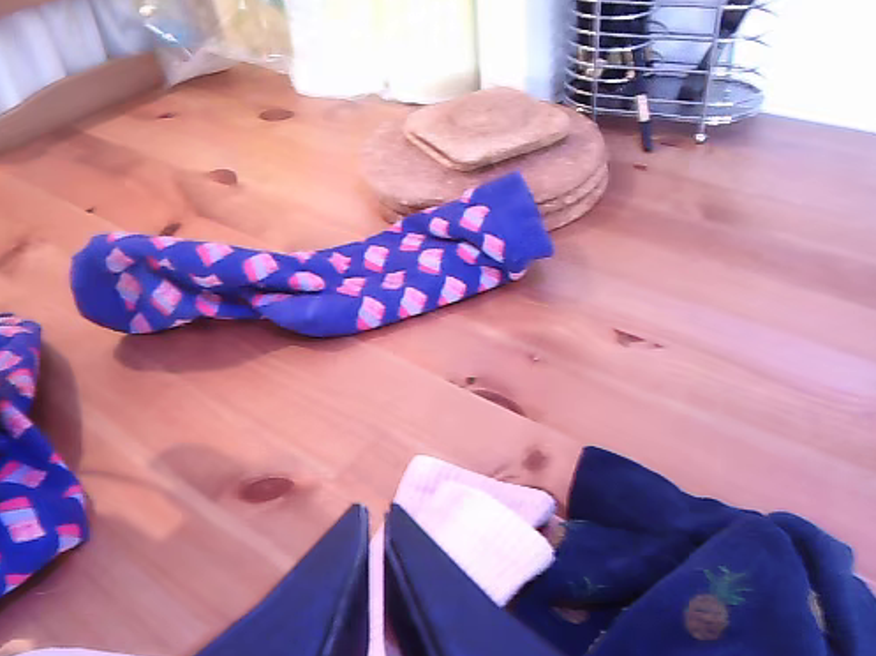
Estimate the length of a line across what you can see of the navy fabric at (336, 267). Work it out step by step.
Real size ~ 28.9 cm
Endpoints: (79, 306), (548, 236)
Size in the image = sqrt((548 - 79)**2 + (306 - 236)**2) = 474 px
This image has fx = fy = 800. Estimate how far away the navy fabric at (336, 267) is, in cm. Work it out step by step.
Distance from the camera = focal length * real size / size in the image = 800 * 28.9 / 474 = 48.8 cm
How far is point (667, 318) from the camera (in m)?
0.470
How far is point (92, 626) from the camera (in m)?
0.348
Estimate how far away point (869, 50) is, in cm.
59.0
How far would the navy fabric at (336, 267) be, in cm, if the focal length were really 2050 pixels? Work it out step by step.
Distance from the camera = focal length * real size / size in the image = 2050 * 28.9 / 474 = 125.0 cm
